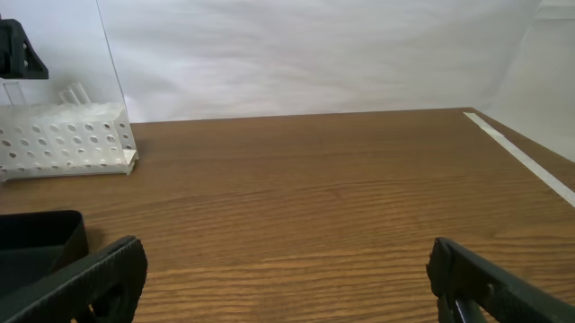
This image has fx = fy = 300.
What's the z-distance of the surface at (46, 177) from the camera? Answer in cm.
43.6 cm.
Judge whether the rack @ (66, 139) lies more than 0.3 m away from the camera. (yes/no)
Yes.
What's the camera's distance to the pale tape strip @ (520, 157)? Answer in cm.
51.6 cm.
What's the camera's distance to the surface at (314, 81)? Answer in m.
0.613 m.
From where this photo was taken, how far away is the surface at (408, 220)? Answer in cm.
37.3 cm.
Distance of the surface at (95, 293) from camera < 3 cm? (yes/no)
No.
